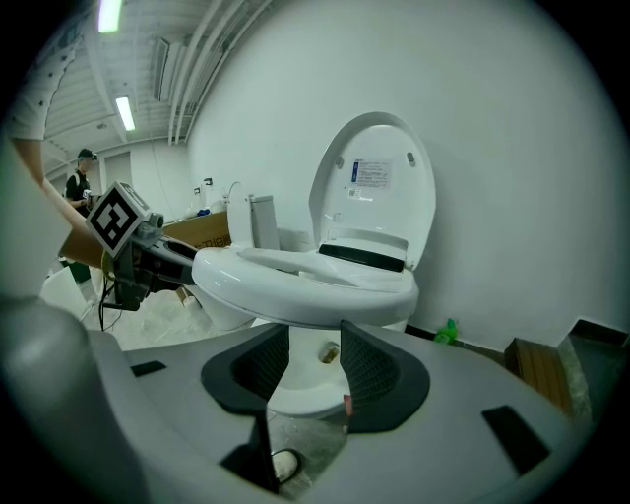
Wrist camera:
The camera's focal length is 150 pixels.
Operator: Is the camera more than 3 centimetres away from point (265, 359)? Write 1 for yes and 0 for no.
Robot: 1
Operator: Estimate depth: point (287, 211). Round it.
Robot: Looks like 97 centimetres.
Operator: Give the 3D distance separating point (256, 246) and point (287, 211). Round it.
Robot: Roughly 35 centimetres in a straight line.
